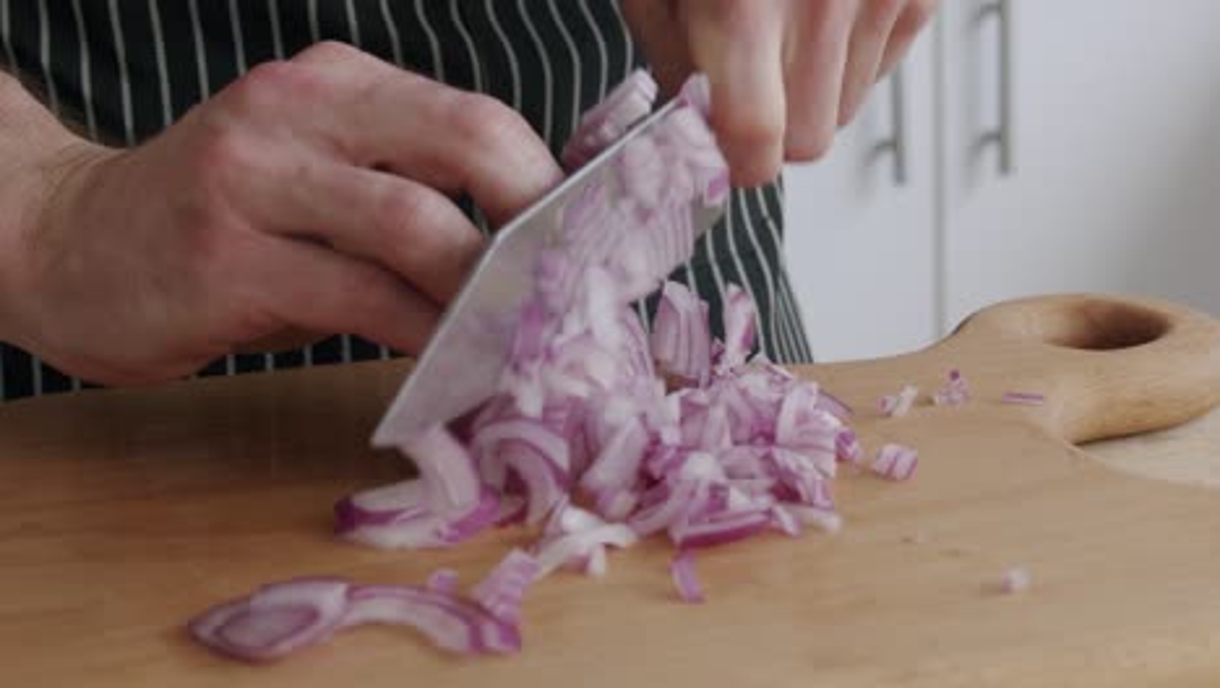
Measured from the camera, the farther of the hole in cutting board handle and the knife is the hole in cutting board handle.
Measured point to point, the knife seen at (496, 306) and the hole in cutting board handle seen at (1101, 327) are 25.8 centimetres apart.
